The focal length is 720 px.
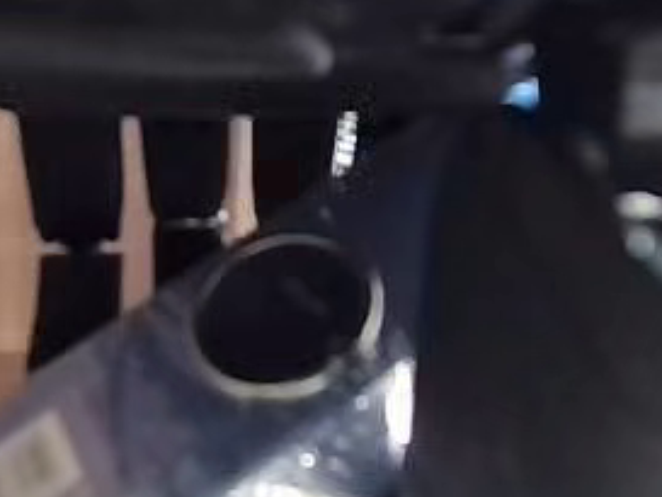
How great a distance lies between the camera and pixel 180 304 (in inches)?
3.27

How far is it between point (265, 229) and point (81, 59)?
37 millimetres

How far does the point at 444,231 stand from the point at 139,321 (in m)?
0.04

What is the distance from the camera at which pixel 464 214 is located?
0.212ft

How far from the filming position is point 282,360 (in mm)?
80

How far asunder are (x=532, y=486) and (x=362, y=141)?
45mm

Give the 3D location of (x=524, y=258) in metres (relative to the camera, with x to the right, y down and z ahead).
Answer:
(0.015, 0.001, 0.059)

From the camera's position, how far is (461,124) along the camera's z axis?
6.6 centimetres

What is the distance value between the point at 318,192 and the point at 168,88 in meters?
0.03

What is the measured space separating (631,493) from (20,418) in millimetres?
61

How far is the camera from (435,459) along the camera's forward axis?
72 mm

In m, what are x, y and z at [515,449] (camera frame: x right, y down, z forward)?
(0.016, 0.017, 0.063)

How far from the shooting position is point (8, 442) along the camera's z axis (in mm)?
77

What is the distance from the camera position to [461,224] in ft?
0.21

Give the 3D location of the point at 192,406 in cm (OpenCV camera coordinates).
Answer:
(-1.5, 1.8, 7.8)

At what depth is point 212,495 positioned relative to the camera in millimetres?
73

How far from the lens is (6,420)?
0.256 ft
